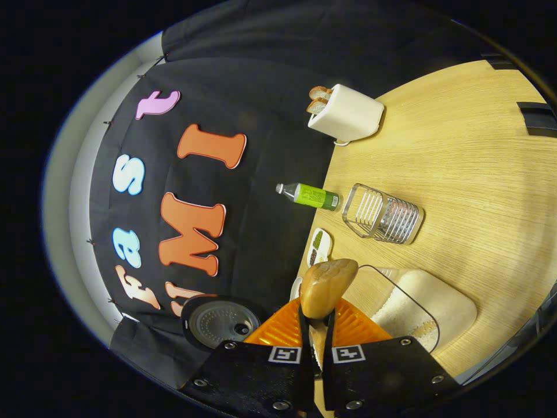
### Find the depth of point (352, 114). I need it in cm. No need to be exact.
37 cm

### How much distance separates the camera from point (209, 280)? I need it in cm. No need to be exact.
80 cm

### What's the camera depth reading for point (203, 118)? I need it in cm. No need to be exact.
69 cm

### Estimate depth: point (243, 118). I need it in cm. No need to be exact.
71 cm

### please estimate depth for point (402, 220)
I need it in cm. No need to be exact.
23 cm

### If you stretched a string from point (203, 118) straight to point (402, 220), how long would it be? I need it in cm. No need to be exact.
85 cm

